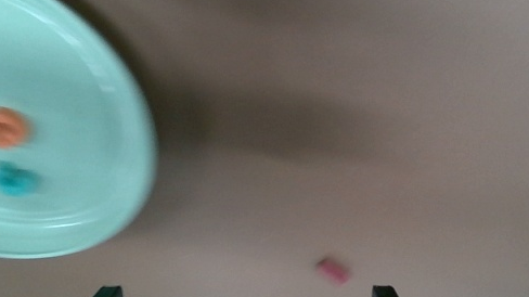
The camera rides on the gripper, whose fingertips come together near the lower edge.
Q1. tcp to the green plate at pixel <5, 44> along the approach axis, how far
Answer in centimeters. Tell me briefly.
A1. Still 7.6 centimetres.

Q2. How far is the green plate at pixel <5, 44> displaced vertically from the end effector's aim, in the end effector frame, in centimeters? Answer in a sentence.
A2. I'd say 10.6 centimetres up.

Q3. How big is the sideways gap from the hand to the green plate at pixel <5, 44>, and which way, in centimeters? Tell me briefly.
A3. 13.9 centimetres to the left, more or less.

